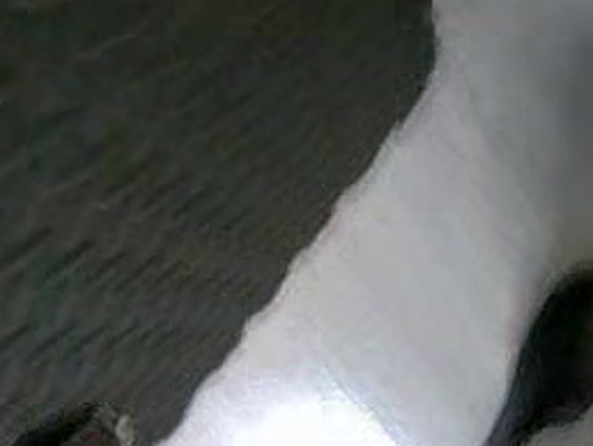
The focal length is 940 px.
**Quick check: how far is pixel (525,136) from pixel (368,316)?
[A] 6.5in
[B] 9.2in**
[A] 6.5in

**Find the distance between pixel (506,442) and the camera.
[A] 39.2in
[B] 25.7in
[C] 11.0in
[D] 16.8in**
[B] 25.7in

**Between pixel (375,385) and pixel (463,145), what's the distance?
[A] 7.0in
[B] 11.4in**
[A] 7.0in

**Could you work out the distance between pixel (465,297) and pixel (329,323)?
[A] 3.9in
[B] 0.8in
[C] 1.8in**
[A] 3.9in

**I need to know: is pixel (329,323) over 60in from the camera?
[A] No
[B] Yes**
[A] No

